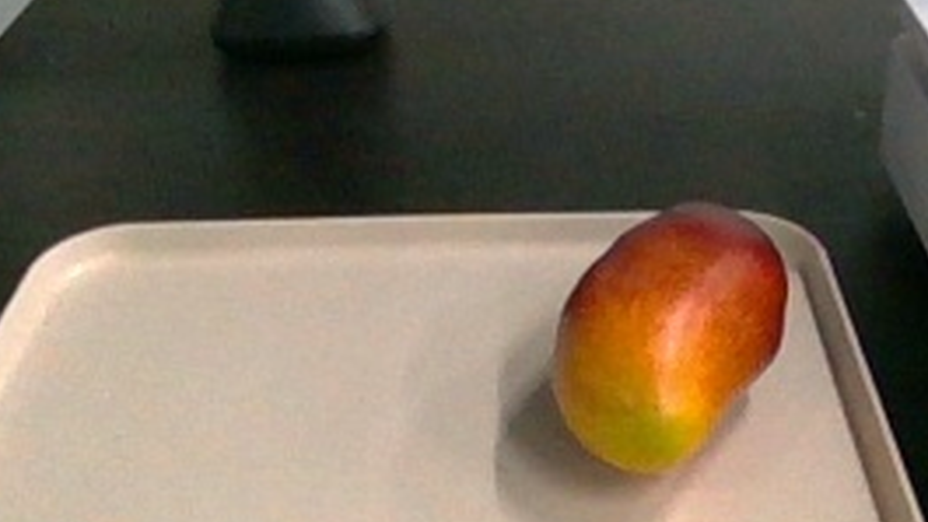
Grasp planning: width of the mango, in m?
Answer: 0.062 m
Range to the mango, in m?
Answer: 0.423 m
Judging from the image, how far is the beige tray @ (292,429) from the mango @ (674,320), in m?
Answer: 0.136 m
